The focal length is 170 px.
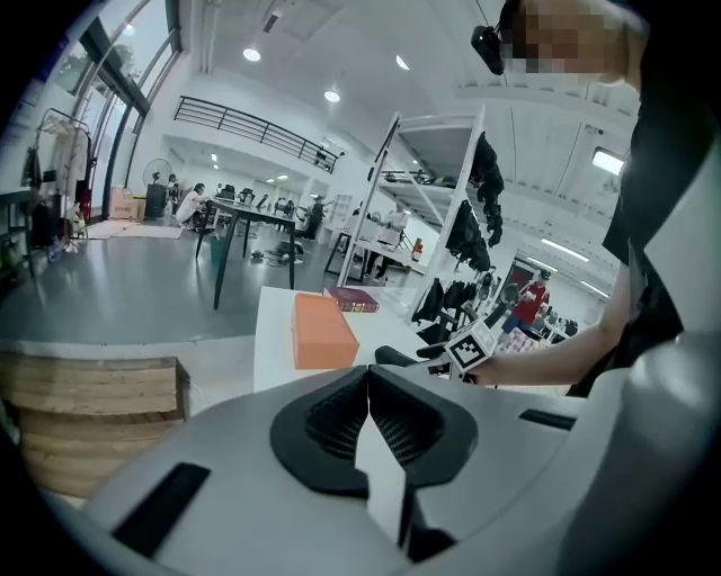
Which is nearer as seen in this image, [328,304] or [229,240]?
[328,304]

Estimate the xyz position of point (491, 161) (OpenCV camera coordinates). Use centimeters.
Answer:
(64.6, -61.6, 61.0)

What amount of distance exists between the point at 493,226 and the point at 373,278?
7.075 ft

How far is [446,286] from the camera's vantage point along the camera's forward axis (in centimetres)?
120.8

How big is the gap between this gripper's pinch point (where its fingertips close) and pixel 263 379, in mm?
307

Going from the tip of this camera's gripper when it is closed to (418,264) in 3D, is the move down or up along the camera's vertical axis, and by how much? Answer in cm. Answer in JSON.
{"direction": "up", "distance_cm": 16.1}

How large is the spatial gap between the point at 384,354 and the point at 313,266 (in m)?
2.602

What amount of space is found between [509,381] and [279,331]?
56.3cm

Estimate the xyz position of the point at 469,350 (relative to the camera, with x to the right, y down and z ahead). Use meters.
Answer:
(0.195, 0.120, 0.269)

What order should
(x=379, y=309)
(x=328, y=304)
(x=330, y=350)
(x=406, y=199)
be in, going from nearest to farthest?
(x=330, y=350) → (x=328, y=304) → (x=379, y=309) → (x=406, y=199)

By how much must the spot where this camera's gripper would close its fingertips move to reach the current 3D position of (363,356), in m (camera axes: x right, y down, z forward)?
(-0.003, 0.154, 0.364)

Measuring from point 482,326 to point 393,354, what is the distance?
0.765 ft

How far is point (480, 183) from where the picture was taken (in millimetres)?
819

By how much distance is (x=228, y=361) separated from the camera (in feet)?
2.430

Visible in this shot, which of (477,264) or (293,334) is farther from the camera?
(477,264)

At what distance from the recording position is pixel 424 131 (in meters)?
0.826

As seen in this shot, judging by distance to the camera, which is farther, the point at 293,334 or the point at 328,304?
the point at 328,304

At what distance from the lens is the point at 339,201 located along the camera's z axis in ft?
15.744

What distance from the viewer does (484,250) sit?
125.6cm

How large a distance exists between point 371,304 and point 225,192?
4656 millimetres

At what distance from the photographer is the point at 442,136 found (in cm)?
80.7

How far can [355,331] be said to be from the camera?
58.1 centimetres

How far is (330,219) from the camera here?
4894mm

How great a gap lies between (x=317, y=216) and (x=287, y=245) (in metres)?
2.396

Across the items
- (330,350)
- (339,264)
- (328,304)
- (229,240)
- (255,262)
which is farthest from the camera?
(339,264)

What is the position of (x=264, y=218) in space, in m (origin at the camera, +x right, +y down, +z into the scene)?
(-0.717, -0.489, 1.109)

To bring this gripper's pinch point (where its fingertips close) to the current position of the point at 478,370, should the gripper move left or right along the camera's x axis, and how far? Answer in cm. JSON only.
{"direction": "right", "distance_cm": 22.5}
